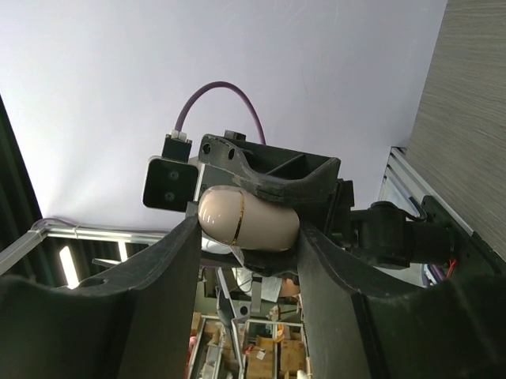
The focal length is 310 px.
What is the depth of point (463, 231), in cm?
42.3
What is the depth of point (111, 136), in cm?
73.1
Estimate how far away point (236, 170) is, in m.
0.180
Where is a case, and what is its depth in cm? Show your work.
Position in the image: (249, 219)
Edge pixels: (199, 203), (295, 241)
Apparent size = √((295 - 199)² + (241 - 203)²) = 103 px
True size ≈ 4.4 cm
Distance from the camera = focal length × true size / apparent size = 310 × 4.4 / 103 = 13.2 cm
